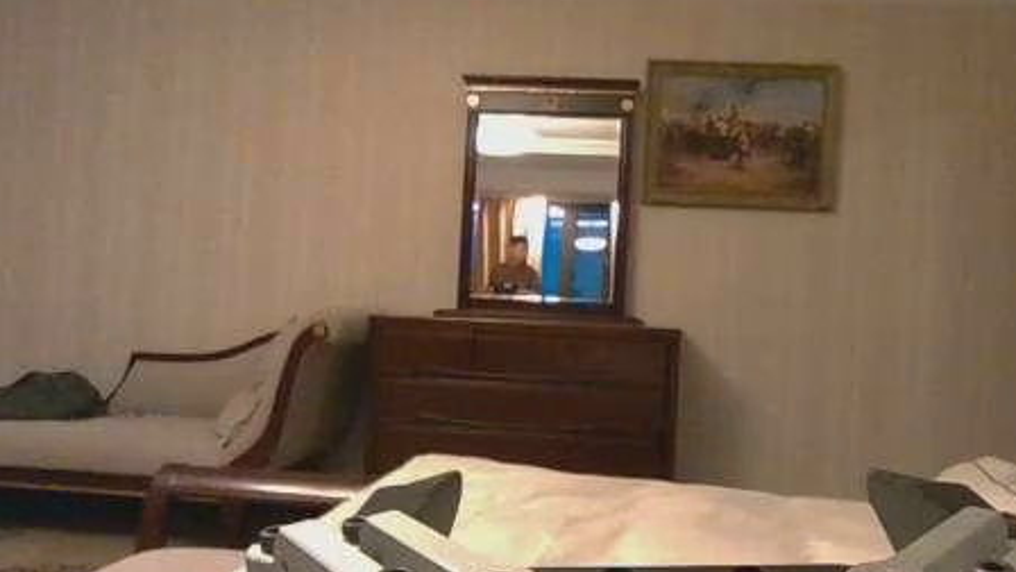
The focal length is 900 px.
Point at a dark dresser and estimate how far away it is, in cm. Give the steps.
Pixel: (536, 391)
Edge pixels: (371, 394), (677, 398)
Apparent size = √((677 − 371)² + (398 − 394)²) = 306 px
Physical size ≈ 110.0 cm
Distance from the camera = focal length × physical size / apparent size = 900 × 110.0 / 306 = 323.5 cm
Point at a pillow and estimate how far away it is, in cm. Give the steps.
Pixel: (243, 402)
Edge pixels: (220, 441), (257, 381)
Apparent size = √((257 − 220)² + (441 − 381)²) = 70 px
Physical size ≈ 24.4 cm
Distance from the camera = focal length × physical size / apparent size = 900 × 24.4 / 70 = 313.7 cm
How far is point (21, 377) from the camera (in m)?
3.558
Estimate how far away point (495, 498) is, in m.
1.501
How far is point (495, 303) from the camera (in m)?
3.635
